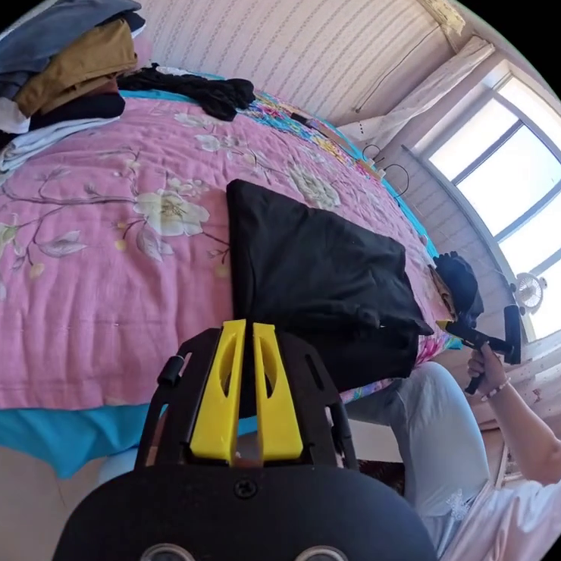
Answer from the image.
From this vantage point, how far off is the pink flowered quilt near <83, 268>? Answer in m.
0.162 metres

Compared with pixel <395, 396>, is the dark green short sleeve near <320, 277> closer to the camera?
yes

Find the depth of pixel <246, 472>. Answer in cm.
4.0 centimetres

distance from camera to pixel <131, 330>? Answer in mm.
162 millimetres

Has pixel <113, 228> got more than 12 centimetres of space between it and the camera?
yes

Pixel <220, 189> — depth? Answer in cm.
34.2 centimetres

